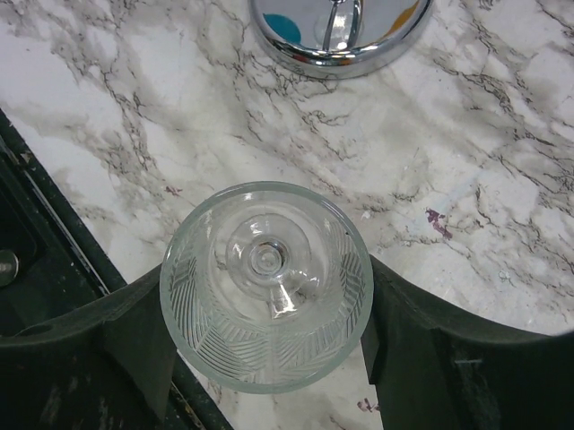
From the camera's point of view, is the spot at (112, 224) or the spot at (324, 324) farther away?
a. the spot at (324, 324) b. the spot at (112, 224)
b
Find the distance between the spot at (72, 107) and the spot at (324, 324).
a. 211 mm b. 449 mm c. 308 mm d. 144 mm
c
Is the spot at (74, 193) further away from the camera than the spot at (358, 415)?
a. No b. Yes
b
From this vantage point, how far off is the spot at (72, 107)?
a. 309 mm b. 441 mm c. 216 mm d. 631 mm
a
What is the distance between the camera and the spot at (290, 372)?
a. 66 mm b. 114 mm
b
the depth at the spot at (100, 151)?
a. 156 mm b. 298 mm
b
